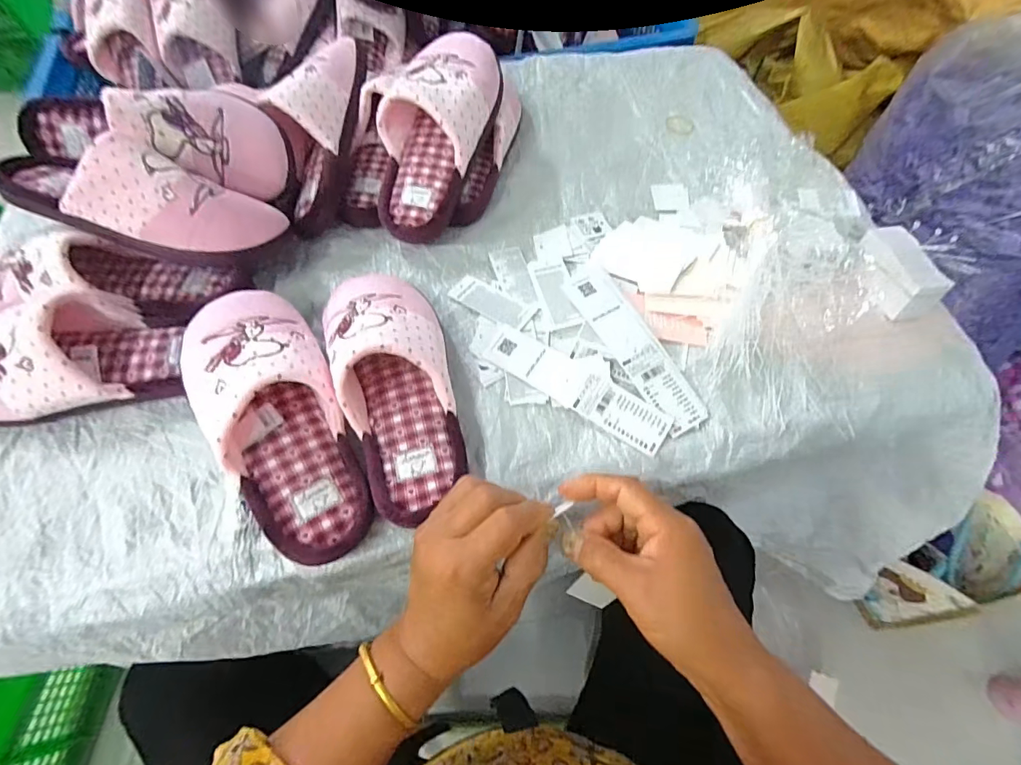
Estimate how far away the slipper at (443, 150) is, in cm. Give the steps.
Edge pixels: (426, 45), (439, 236)
Physical span across the view ≈ 21.6 cm
Span in pixels = √((439 − 426)² + (236 − 45)²) = 191 px
Focal length ≈ 460 px
Depth = focal length × physical span / span in pixels = 460 × 21.6 / 191 = 52.0 cm
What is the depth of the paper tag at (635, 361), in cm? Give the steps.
Edge pixels: (576, 268), (694, 428)
Physical span across the view ≈ 20.0 cm
Span in pixels = √((694 − 576)² + (428 − 268)²) = 199 px
Depth = focal length × physical span / span in pixels = 460 × 20.0 / 199 = 46.2 cm
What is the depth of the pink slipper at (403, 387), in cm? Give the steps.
Edge pixels: (357, 276), (418, 525)
Physical span across the view ≈ 23.1 cm
Span in pixels = √((418 − 357)² + (525 − 276)²) = 256 px
Depth = focal length × physical span / span in pixels = 460 × 23.1 / 256 = 41.5 cm
